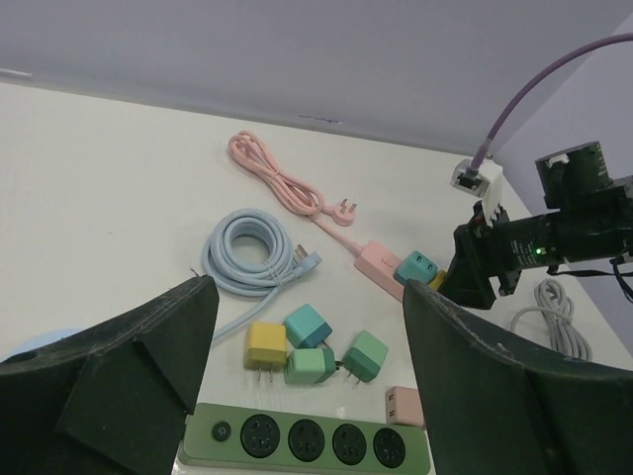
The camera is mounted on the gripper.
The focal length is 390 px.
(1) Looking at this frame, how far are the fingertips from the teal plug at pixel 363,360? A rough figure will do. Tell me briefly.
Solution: Around 32 cm to the teal plug at pixel 363,360.
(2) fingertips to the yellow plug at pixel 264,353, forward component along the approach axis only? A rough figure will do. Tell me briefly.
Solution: Roughly 8 cm ahead of the tips.
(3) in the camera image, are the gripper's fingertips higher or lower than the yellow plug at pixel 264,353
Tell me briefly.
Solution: In the camera image, the gripper's fingertips appear higher than the yellow plug at pixel 264,353.
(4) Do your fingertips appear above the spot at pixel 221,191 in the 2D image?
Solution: No.
